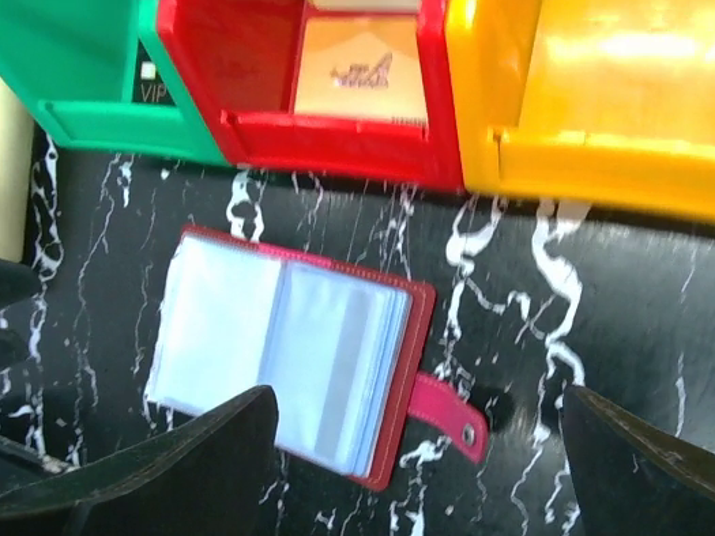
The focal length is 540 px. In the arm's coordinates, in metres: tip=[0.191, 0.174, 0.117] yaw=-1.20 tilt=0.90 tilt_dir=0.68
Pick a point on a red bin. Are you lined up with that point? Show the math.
Red bin: pixel (233, 46)
Going straight down, the gripper lands at: (500, 369)
Gap right in the image: about -0.107 m
Gap up in the image: about 0.142 m
Image right, in the arm's axes = (cos(yaw), sin(yaw)) = (cos(-1.20), sin(-1.20)) = (0.362, -0.932)
Image up, in the arm's axes = (-sin(yaw), cos(yaw)) = (0.932, 0.362)
Move = gap right * image right + gap up * image up = -0.107 * (0.362, -0.932) + 0.142 * (0.932, 0.362) = (0.094, 0.151) m
Target = tip + move = (0.191, 0.174) + (0.094, 0.151) = (0.285, 0.325) m
Distance to move = sqrt(0.094^2 + 0.151^2) = 0.178 m
Lined up (within 0.02 m)? 0.178 >= 0.02, so no
